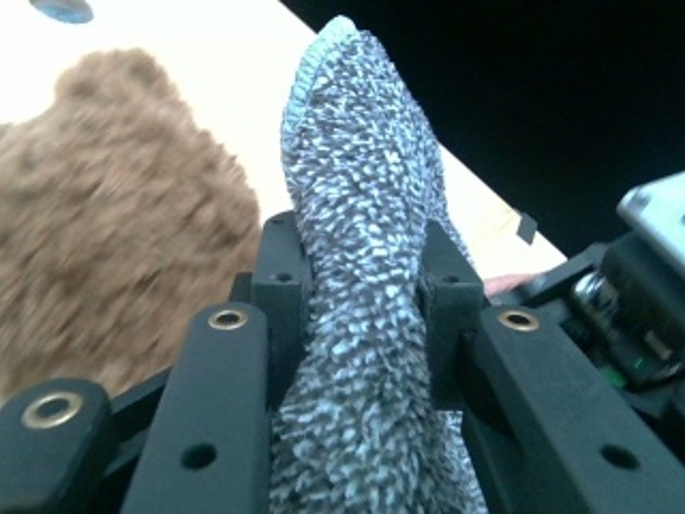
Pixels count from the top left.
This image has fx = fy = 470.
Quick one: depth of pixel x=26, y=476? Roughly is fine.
Approx. 5 centimetres
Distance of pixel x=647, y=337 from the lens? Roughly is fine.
Approx. 18 centimetres
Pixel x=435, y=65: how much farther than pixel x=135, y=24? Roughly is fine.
Approx. 17 centimetres
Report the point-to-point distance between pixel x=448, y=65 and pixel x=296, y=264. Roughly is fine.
Approx. 55 centimetres
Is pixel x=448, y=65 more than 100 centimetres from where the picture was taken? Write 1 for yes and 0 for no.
0
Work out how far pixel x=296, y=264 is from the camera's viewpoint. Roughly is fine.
Approx. 9 centimetres
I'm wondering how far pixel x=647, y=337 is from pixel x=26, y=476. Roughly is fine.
Approx. 20 centimetres
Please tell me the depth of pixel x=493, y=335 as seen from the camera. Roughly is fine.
Approx. 7 centimetres
